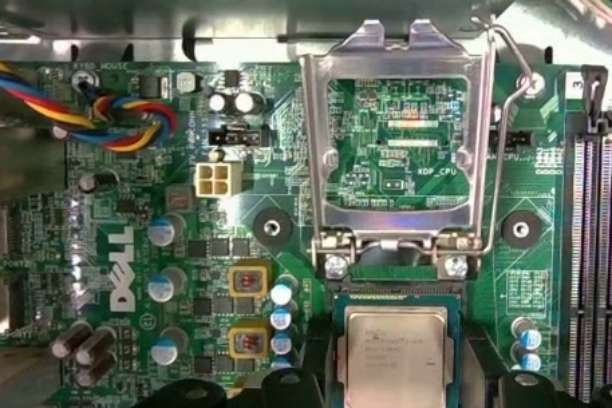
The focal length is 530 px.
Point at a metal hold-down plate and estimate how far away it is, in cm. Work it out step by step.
Pixel: (364, 55)
Endpoints: (310, 143), (488, 133)
Size in the image = √((488 - 310)² + (143 - 133)²) = 178 px
True size ≈ 4.8 cm
Distance = focal length × true size / size in the image = 530 × 4.8 / 178 = 14.3 cm
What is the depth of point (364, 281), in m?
0.158
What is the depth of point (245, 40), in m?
0.163
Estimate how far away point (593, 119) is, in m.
0.149
